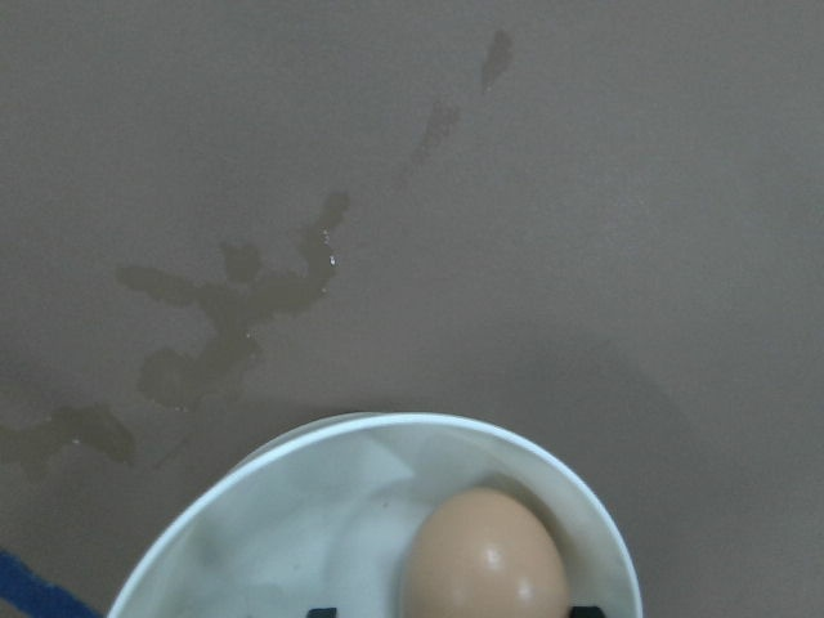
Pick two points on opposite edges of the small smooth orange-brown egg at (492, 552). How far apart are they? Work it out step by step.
True span ≈ 3.7 cm
Opposite edges: (411, 552), (558, 552)
Apparent span = 558 - 411 = 147 px
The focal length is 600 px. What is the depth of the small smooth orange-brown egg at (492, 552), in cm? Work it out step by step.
Depth = focal length · true span / apparent span = 600 · 3.7 / 147 = 15.1 cm
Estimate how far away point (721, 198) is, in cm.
19.1
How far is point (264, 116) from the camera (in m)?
0.151
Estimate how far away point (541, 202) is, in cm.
17.4
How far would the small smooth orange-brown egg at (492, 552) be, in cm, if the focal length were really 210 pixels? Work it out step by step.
Depth = focal length · true span / apparent span = 210 · 3.7 / 147 = 5.3 cm
